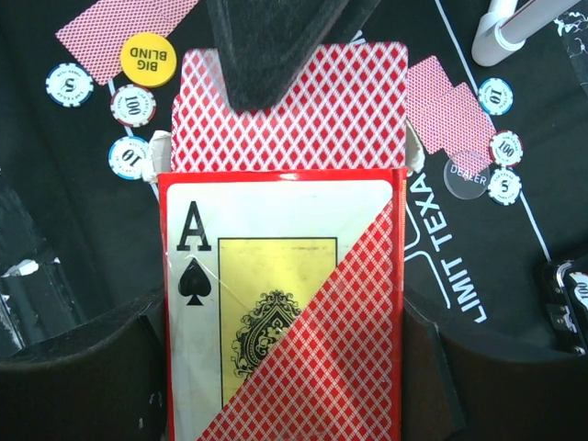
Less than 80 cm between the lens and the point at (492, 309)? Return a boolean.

True

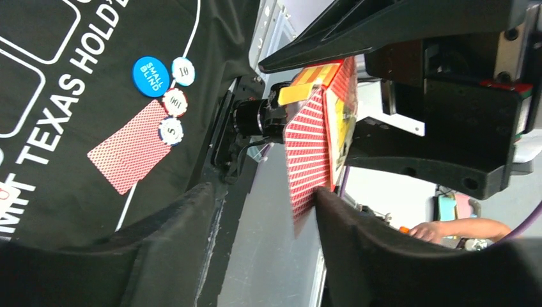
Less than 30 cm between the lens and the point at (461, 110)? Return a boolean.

True

